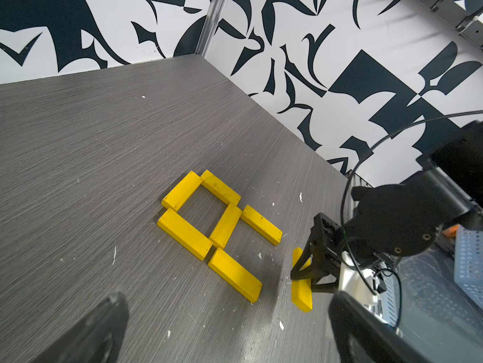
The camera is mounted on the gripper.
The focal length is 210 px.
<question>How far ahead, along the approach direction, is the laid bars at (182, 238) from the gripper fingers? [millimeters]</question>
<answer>About 194mm.</answer>
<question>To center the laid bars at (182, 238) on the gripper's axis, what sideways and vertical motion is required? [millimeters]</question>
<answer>Left: 63mm, down: 128mm.</answer>
